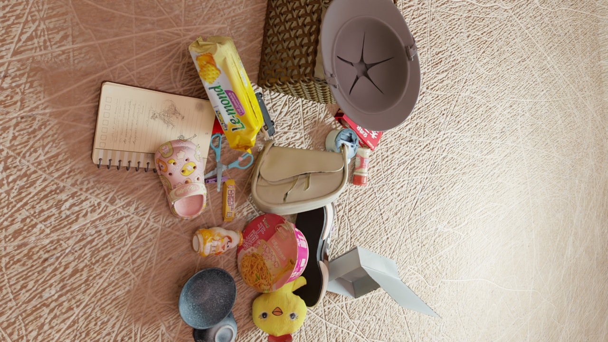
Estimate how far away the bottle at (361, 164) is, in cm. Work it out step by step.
Edges: (363, 147), (359, 185)
True size ≈ 11.0 cm
Size in the image = √((363 − 359)² + (185 − 147)²) = 38 px
Focal length ≈ 440 px
Distance = focal length × true size / size in the image = 440 × 11.0 / 38 = 127.4 cm
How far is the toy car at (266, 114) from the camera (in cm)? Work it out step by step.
Edges: (260, 91), (272, 136)
True size ≈ 10.9 cm
Size in the image = √((272 − 260)² + (136 − 91)²) = 47 px
Distance = focal length × true size / size in the image = 440 × 10.9 / 47 = 102.0 cm
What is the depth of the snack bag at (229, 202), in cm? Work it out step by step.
Edges: (229, 179), (228, 221)
True size ≈ 9.9 cm
Size in the image = √((229 − 228)² + (221 − 179)²) = 42 px
Distance = focal length × true size / size in the image = 440 × 9.9 / 42 = 103.7 cm
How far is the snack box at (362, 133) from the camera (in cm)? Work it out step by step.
Edges: (334, 116), (379, 140)
True size ≈ 14.6 cm
Size in the image = √((379 − 334)² + (140 − 116)²) = 51 px
Distance = focal length × true size / size in the image = 440 × 14.6 / 51 = 126.0 cm
